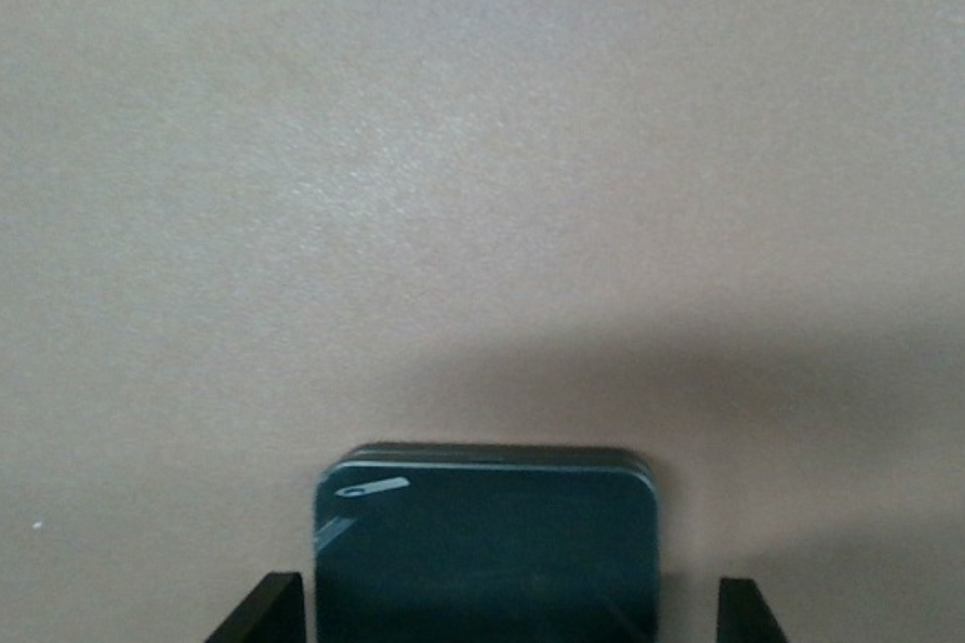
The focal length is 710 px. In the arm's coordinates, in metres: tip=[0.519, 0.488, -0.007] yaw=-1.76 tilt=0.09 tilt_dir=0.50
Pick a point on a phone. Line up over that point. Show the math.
Phone: pixel (488, 576)
Where the gripper would land: (517, 594)
Offset right in the image: about -0.004 m
Offset up in the image: about 0.010 m
Image right, in the arm's axes = (cos(yaw), sin(yaw)) = (cos(-1.76), sin(-1.76)) = (-0.188, -0.982)
Image up, in the arm's axes = (-sin(yaw), cos(yaw)) = (0.982, -0.188)
Move = offset right * image right + offset up * image up = -0.004 * (-0.188, -0.982) + 0.010 * (0.982, -0.188) = (0.011, 0.002) m
Target = tip + move = (0.519, 0.488) + (0.011, 0.002) = (0.530, 0.490) m
Distance to move = sqrt(0.011^2 + 0.002^2) = 0.011 m
Lined up to begin with (within 0.02 m)? 0.011 < 0.02, so yes
